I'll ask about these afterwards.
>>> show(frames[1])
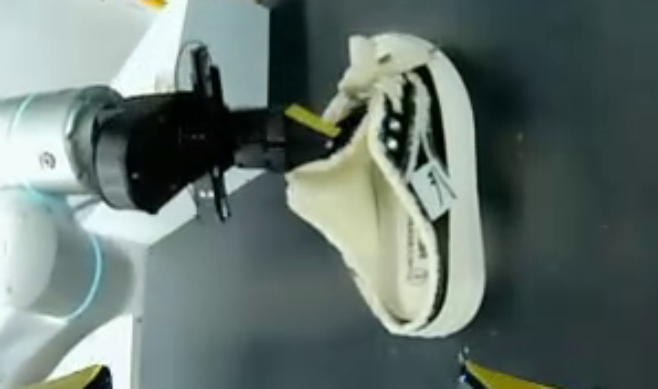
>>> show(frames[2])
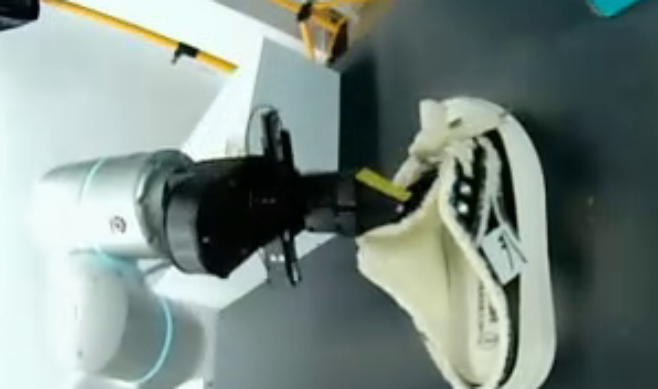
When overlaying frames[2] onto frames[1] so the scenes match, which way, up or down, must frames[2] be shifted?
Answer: up
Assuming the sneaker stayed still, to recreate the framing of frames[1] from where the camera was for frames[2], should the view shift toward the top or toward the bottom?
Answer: toward the bottom
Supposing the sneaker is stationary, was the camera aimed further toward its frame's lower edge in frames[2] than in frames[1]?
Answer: no
